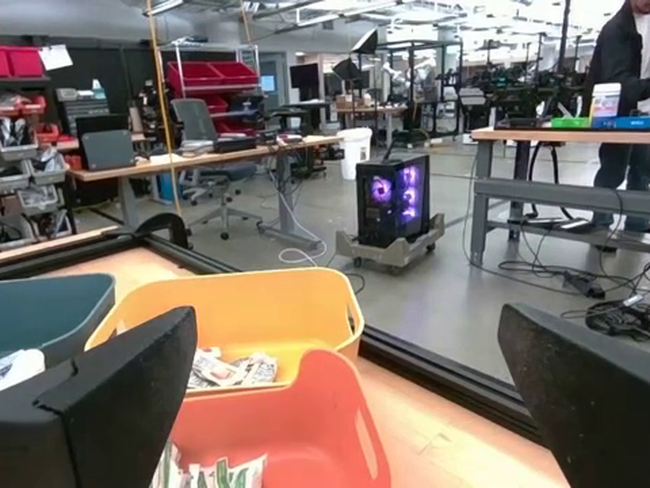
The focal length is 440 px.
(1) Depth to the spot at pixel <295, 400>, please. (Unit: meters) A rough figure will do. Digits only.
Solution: 0.3
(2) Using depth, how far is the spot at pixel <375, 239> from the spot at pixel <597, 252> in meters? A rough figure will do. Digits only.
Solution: 1.2
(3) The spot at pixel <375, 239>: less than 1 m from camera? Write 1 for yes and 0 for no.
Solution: 0
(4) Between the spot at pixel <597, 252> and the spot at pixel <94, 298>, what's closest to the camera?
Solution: spot at pixel <94, 298>
